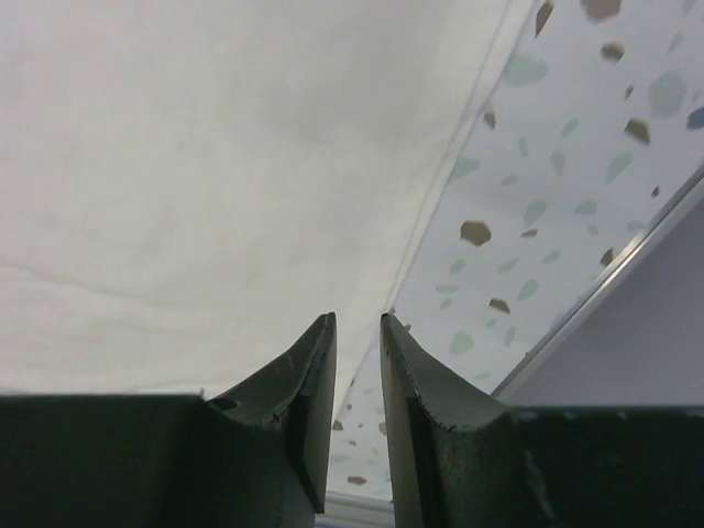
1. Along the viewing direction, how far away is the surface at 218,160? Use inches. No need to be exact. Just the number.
8
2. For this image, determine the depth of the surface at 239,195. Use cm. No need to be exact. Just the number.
22
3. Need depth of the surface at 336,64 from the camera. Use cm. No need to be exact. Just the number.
19
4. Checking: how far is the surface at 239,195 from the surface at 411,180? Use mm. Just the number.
88
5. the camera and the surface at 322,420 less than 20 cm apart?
yes
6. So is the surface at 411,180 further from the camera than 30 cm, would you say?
no
